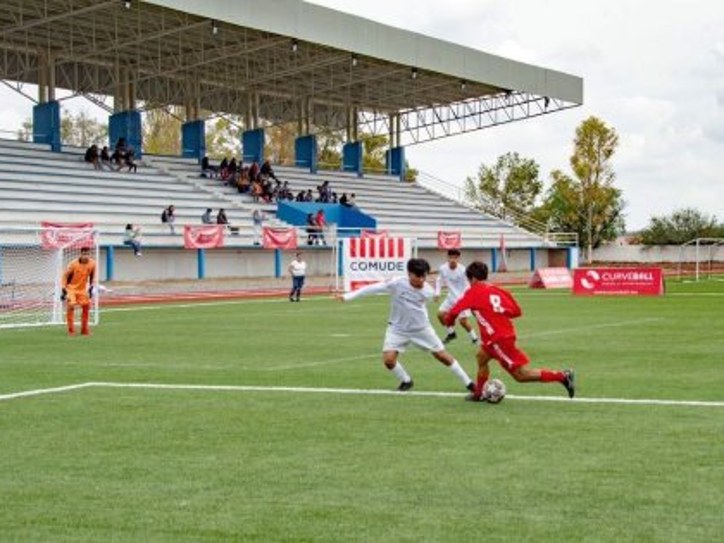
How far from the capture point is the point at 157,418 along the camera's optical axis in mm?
11006

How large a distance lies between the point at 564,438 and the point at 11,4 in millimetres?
36861

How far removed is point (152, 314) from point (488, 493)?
2322cm

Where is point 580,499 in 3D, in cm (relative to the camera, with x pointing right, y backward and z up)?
(141, -719, -148)

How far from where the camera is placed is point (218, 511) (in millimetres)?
7099

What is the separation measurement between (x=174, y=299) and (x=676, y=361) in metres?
25.9

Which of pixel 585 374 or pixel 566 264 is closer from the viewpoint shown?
pixel 585 374

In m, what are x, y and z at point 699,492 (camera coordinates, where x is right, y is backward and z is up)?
(2.23, -7.32, -1.46)

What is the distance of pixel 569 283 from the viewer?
47.2 meters

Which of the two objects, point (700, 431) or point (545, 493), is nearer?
point (545, 493)

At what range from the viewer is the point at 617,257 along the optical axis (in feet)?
251

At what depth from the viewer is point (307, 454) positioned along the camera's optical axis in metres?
8.94

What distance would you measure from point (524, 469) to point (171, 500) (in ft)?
8.46

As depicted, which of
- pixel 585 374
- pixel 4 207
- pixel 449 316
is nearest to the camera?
pixel 449 316

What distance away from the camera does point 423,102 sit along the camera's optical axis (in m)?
62.9

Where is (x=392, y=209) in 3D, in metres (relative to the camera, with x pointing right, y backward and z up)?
(1.61, -59.45, 3.31)

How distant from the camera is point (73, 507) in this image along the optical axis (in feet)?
23.7

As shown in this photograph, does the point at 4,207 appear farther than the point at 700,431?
Yes

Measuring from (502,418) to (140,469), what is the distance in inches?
150

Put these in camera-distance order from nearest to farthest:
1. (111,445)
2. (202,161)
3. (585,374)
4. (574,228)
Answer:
(111,445), (585,374), (202,161), (574,228)

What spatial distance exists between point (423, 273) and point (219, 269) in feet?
110

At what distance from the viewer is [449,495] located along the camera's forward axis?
741 centimetres

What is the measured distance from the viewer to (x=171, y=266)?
142ft
